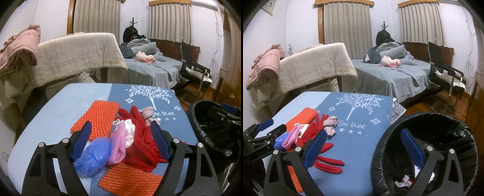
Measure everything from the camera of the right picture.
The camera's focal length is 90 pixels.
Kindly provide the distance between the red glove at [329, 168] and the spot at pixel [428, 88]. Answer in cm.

140.7 centimetres

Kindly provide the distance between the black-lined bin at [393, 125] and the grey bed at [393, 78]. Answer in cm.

66.9 centimetres

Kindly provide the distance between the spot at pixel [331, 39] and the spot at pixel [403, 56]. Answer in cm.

191.8 centimetres

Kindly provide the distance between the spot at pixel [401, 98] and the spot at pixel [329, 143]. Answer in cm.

88.3 centimetres

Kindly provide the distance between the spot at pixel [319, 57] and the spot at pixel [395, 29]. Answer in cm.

333.4 centimetres

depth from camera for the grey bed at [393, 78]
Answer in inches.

32.2 inches

